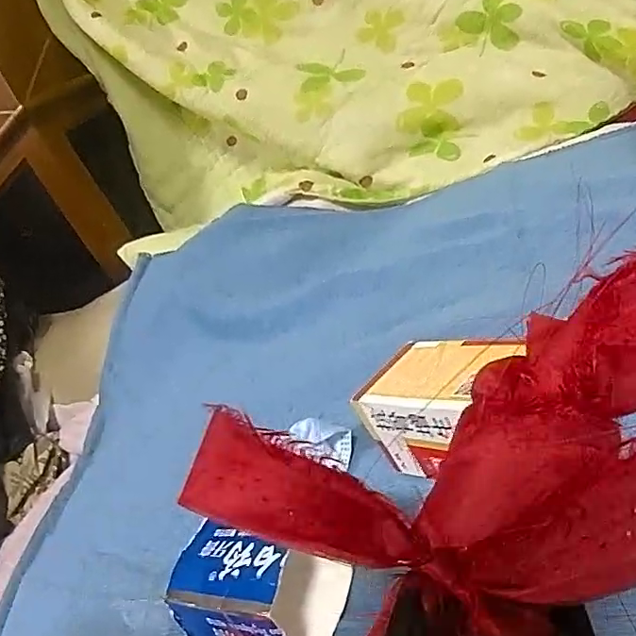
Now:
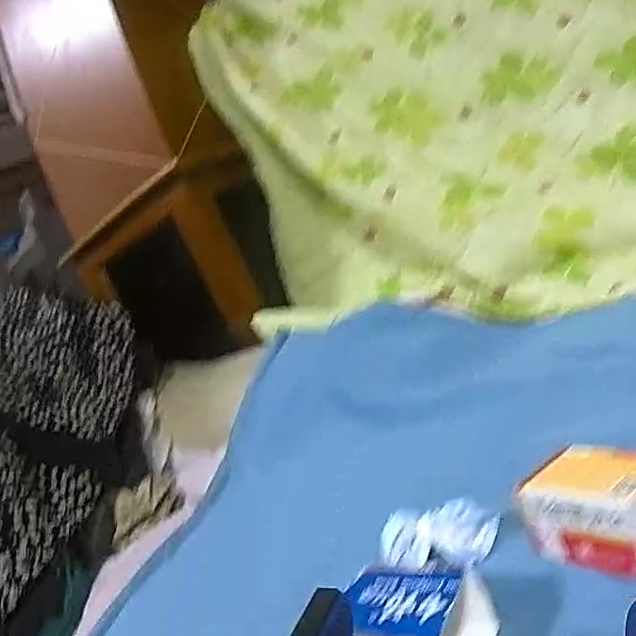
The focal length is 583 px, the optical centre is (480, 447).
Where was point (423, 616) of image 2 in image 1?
[261, 567]
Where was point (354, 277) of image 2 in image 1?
[219, 190]
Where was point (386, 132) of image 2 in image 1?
[235, 33]
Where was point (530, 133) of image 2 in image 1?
[389, 11]
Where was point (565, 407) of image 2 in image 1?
[430, 293]
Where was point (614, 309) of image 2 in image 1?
[489, 180]
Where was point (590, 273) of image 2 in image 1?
[461, 147]
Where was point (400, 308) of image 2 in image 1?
[257, 210]
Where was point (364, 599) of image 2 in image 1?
[205, 554]
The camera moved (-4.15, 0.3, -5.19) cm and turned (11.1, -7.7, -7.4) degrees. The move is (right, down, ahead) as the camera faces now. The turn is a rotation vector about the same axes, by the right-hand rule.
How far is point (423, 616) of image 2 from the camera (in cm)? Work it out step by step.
Match in image 1: (261, 567)
Lens distortion: too large to triangulate
Depth ~ 27.4 cm
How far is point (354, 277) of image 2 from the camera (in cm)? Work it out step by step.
Match in image 1: (219, 190)
Lens distortion: too large to triangulate
Depth ~ 104.1 cm
